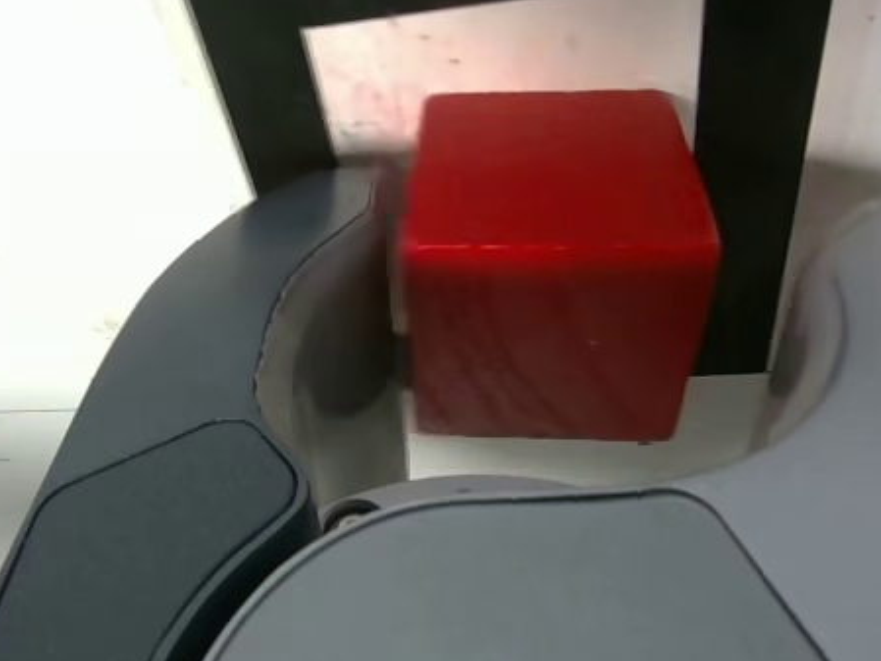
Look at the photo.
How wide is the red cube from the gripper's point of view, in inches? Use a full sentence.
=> In reality, the red cube is 1.5 inches wide.
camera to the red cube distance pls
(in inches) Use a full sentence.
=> The camera sees the red cube at a depth of 3.8 inches.
